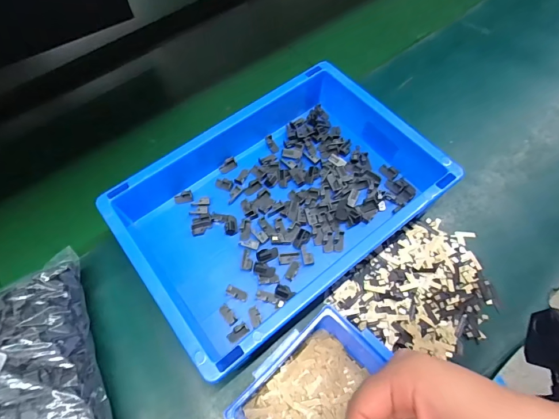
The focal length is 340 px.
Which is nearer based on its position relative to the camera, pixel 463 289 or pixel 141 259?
pixel 141 259

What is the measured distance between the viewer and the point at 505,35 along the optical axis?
50.9cm

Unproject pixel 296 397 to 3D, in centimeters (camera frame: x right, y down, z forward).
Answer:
(1.5, 16.7, 30.4)

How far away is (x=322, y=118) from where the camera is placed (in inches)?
17.30

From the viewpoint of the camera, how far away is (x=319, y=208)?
38.3 centimetres

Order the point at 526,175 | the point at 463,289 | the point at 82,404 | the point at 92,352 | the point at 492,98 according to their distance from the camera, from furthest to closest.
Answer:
the point at 492,98 > the point at 526,175 > the point at 463,289 > the point at 92,352 > the point at 82,404

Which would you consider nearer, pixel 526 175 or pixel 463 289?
pixel 463 289

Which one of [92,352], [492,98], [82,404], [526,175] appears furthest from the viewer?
[492,98]

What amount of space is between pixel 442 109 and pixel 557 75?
0.540 feet

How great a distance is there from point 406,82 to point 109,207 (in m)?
0.429

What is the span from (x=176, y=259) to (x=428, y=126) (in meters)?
0.374

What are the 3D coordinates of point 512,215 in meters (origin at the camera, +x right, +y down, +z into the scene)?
(0.271, 0.007, 0.408)

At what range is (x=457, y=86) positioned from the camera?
18.91 inches

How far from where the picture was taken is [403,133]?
370mm

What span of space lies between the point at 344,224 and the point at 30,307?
311mm

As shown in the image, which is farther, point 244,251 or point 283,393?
point 244,251

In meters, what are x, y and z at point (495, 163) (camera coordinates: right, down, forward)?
(0.271, -0.057, 0.439)

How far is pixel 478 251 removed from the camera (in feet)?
1.252

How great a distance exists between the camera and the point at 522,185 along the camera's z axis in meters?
0.420

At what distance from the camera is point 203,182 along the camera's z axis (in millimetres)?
397

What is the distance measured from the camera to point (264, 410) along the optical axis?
0.299 metres

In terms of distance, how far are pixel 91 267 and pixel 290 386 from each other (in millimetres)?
239

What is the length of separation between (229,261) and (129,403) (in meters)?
0.161
